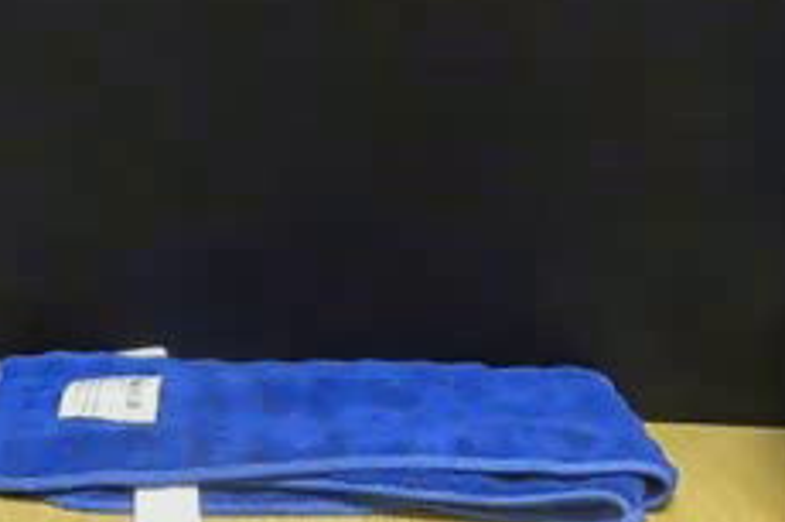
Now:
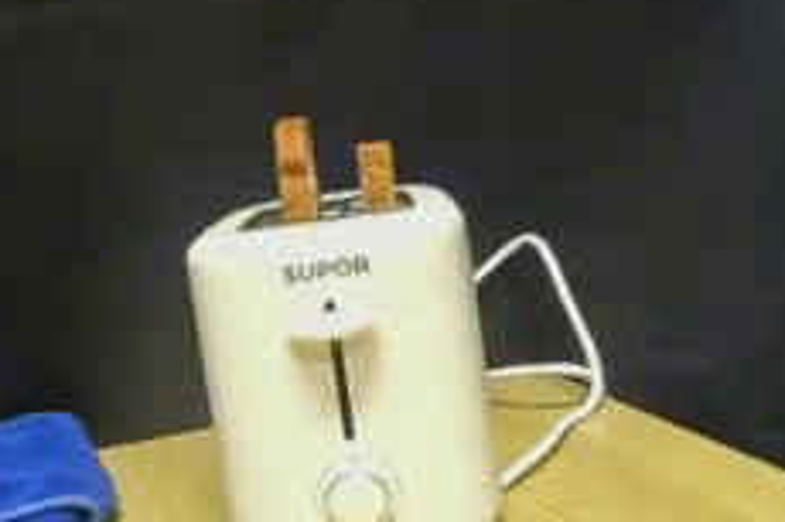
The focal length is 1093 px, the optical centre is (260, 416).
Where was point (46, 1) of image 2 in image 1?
out of view
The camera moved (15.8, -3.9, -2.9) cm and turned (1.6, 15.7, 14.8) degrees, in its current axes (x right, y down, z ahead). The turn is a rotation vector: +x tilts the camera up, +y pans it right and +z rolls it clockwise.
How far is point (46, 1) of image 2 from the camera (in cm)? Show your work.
Same point in image 1: out of view, so can't triangulate
Depth ≈ 63.2 cm
